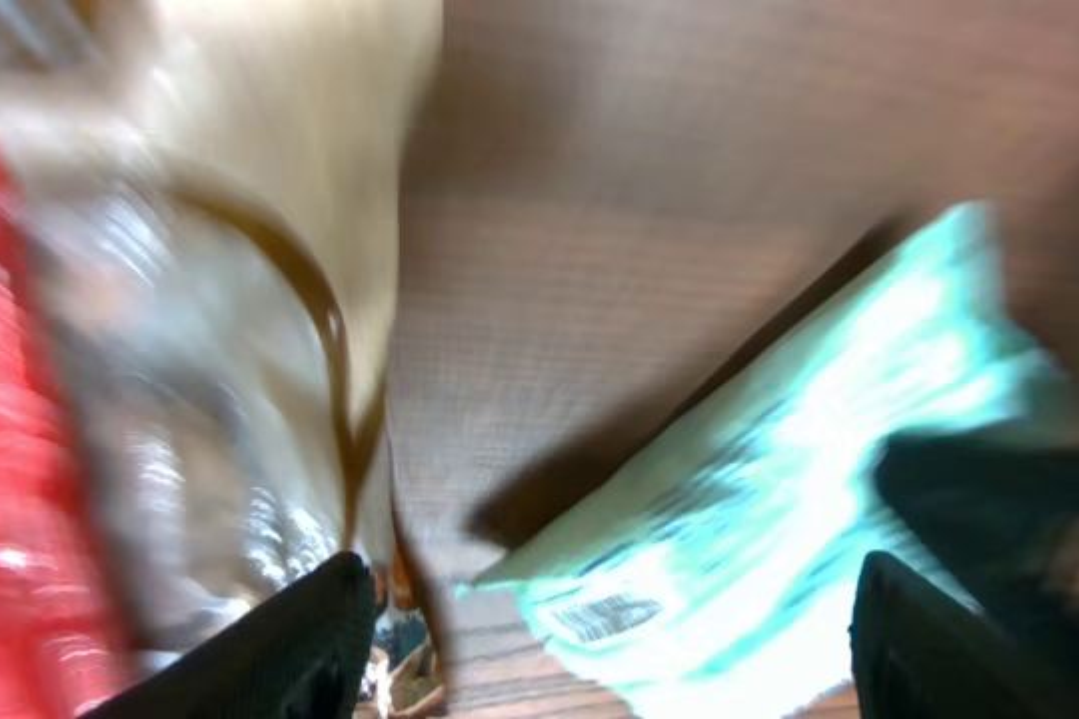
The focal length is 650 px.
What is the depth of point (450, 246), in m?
0.132
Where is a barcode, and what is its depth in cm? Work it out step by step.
Position in the image: (594, 620)
Endpoints: (563, 628), (660, 604)
Size in the image = sqrt((660 - 563)^2 + (628 - 604)^2) = 100 px
Actual size: about 2.3 cm
Distance from the camera = focal length * actual size / size in the image = 650 * 2.3 / 100 = 14.9 cm
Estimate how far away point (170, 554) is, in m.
0.119
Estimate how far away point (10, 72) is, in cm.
9.0
